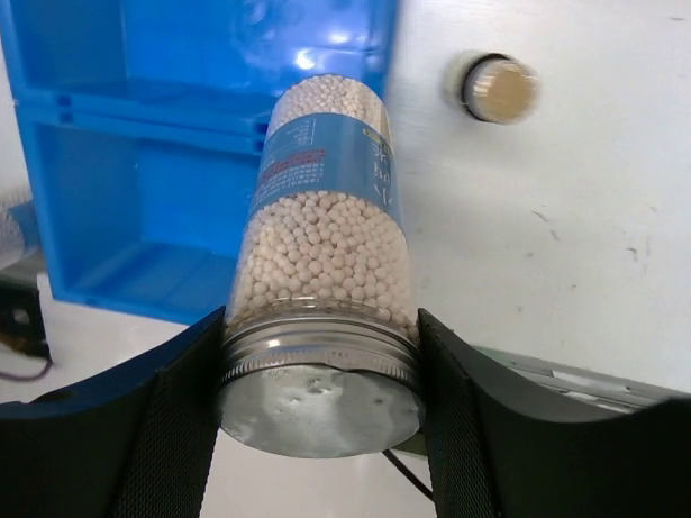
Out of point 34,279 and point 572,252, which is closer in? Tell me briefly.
Point 572,252.

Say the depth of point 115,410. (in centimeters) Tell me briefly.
Estimated at 7.1 centimetres.

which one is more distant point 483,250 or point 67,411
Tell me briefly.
My answer is point 483,250.

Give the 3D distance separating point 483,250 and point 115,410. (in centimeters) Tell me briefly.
roughly 36.6 centimetres

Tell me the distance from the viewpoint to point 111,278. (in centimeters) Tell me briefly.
Estimated at 36.9 centimetres.

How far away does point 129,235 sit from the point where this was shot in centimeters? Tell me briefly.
I'd say 41.4 centimetres.

